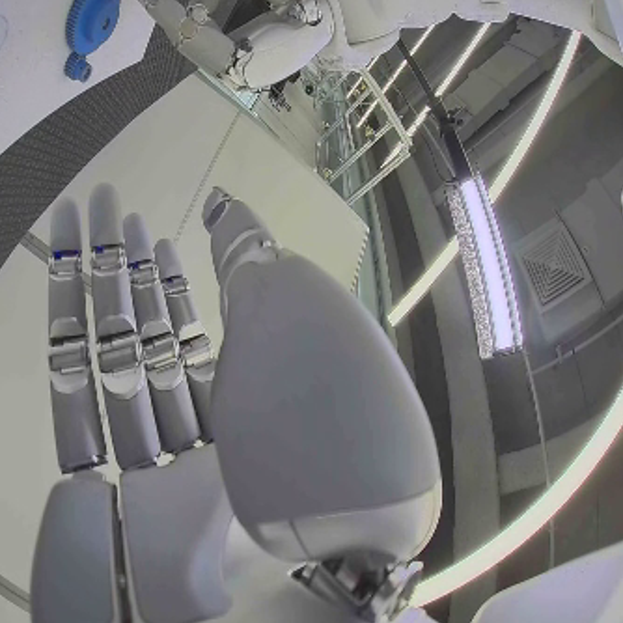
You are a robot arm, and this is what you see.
So how far away from us is point <181, 129> in this picture?

Around 82.4 centimetres

How much further away from here is point <275, 185> than point <56, 122>?

Around 96.7 centimetres

How far does point <150, 41> lie from the point of view of this shot?

Around 20.3 centimetres

Tell me the distance between the camera and point <420, 265>.

Around 239.2 centimetres

Which one's further back, point <109, 112> or point <202, 174>?

Point <202, 174>

Taking depth into account, what's the distance between point <150, 41> and point <56, 122>?

Around 16.5 centimetres

Can you estimate how far point <202, 174> is from point <109, 112>?

Around 74.9 centimetres

